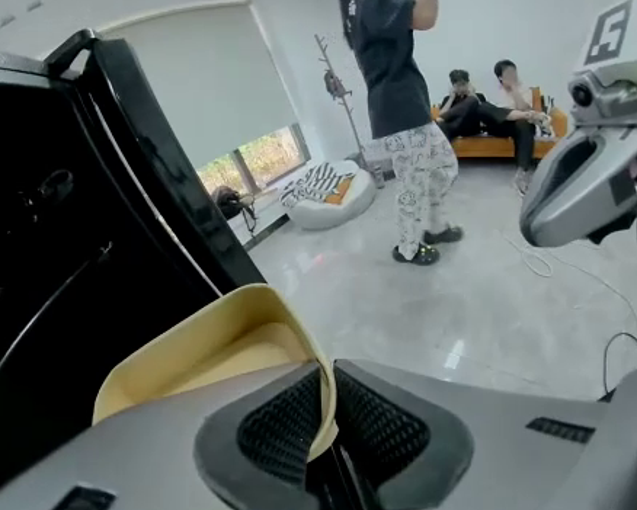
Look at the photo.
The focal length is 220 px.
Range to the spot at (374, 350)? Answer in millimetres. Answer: I'd say 901 mm.
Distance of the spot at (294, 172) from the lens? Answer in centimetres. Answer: Looks like 249.9 cm.
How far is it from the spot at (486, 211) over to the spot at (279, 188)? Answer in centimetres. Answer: The distance is about 187.7 cm.
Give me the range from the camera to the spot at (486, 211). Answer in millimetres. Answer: 1320 mm from the camera.
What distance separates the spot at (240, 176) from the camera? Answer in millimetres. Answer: That's 2270 mm.
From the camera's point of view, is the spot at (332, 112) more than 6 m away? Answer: No.
